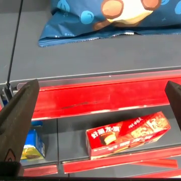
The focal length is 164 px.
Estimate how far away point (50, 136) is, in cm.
55.3
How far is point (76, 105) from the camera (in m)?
0.189
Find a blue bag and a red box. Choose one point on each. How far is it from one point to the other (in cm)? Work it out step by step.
Blue bag: at (117, 15), depth ≈ 17.9 cm
Red box: at (130, 132), depth ≈ 45.6 cm
Offset in the image plane ≈ 21.7 cm
Depth offset = 45.6 - 17.9 = 27.7 cm
Distance = √(offset in the image plane² + depth offset²) = √(21.7² + 27.7²) = 35.2 cm
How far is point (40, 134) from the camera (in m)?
0.553
